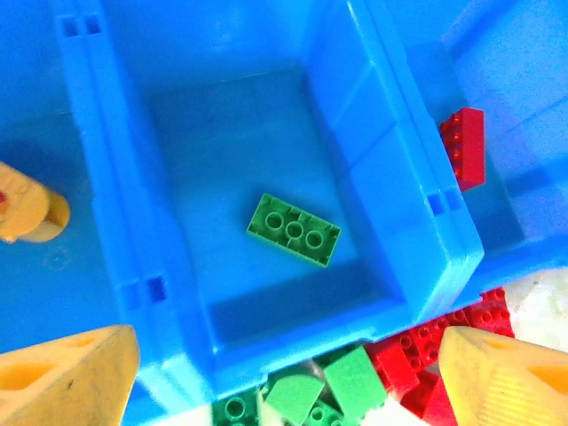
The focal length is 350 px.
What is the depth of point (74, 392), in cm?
6.7
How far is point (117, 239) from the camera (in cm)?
15.3
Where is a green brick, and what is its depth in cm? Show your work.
Location: (279, 222)
Edge pixels: (255, 212), (333, 248)
Size in pixels = sqrt((333 - 255)^2 + (248 - 212)^2) = 86 px
Physical size: about 6.4 cm
Depth = focal length * physical size / size in pixels = 350 * 6.4 / 86 = 26.0 cm
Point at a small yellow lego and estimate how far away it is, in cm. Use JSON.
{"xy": [34, 213], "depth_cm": 22.1}
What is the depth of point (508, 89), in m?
0.285
